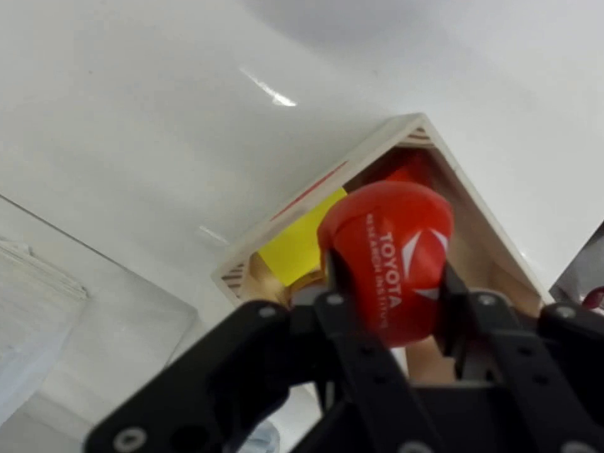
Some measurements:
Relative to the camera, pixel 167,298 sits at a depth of 30 centimeters.
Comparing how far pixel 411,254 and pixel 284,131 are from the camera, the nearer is pixel 411,254.
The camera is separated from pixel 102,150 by 28 centimeters.
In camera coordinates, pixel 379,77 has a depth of 27 centimeters.
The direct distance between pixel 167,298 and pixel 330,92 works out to 17 centimeters.
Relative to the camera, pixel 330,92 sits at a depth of 27 centimeters.
